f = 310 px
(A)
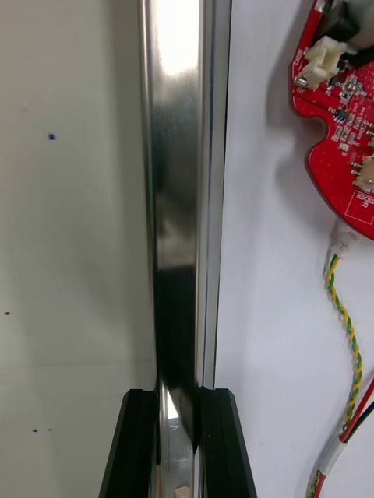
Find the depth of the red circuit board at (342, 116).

About 94mm.

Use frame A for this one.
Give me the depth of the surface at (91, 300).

About 112mm.

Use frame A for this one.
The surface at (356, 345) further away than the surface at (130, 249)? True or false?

True.

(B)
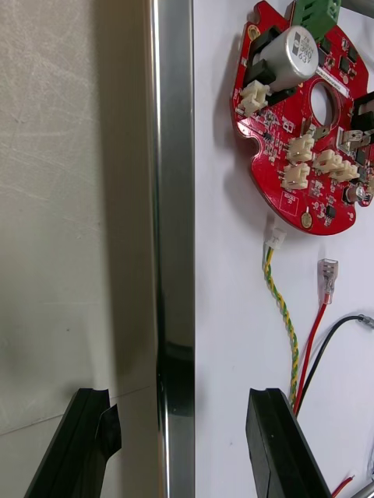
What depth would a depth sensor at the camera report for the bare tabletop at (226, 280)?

About 133mm.

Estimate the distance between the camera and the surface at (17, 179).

About 88mm.

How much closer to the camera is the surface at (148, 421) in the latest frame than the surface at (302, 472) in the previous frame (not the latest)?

32mm.

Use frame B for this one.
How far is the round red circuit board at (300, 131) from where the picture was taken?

About 121mm.

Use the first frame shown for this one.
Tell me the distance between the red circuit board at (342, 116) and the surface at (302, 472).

About 174mm.

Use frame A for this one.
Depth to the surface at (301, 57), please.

About 90mm.

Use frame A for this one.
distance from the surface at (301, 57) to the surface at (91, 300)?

About 104mm.

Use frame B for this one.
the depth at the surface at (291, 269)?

About 150mm.

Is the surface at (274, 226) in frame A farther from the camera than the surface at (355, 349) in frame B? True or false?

False.

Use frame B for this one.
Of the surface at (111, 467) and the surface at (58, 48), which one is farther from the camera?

The surface at (111, 467).

